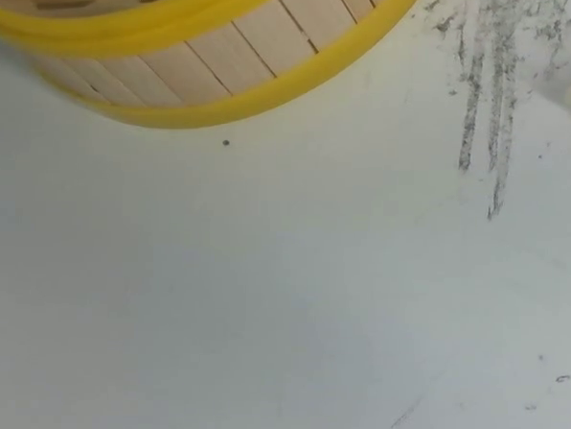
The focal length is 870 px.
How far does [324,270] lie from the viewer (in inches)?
12.56

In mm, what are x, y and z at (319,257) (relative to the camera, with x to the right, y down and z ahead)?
(12, 16, 322)

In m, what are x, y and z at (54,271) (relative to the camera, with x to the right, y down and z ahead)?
(-0.095, 0.024, 0.376)

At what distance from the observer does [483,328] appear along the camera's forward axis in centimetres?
28.3

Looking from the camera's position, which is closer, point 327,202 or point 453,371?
point 453,371

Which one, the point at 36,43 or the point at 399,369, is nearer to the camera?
the point at 399,369

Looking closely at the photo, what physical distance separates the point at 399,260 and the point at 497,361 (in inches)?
2.06

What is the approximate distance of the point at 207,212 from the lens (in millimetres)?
353

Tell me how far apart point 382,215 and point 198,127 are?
0.096 metres

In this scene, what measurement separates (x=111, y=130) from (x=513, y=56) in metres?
0.178

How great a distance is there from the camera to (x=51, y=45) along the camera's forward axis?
1.100 ft

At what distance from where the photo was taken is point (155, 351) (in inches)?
13.28

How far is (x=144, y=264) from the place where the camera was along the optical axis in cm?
35.7

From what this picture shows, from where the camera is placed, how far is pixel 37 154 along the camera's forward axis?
1.341 ft

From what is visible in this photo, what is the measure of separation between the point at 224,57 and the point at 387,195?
0.257ft

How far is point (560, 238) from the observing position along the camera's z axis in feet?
0.928

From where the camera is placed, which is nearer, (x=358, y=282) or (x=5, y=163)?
(x=358, y=282)

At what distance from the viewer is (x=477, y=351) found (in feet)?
0.920

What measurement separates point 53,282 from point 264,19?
0.469ft

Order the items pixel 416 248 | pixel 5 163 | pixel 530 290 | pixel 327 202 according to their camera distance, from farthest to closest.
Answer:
pixel 5 163
pixel 327 202
pixel 416 248
pixel 530 290

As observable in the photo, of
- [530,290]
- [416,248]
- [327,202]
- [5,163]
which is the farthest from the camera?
[5,163]

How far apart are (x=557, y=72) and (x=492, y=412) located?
126mm

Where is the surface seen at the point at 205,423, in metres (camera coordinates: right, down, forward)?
(-0.028, 0.075, 0.315)
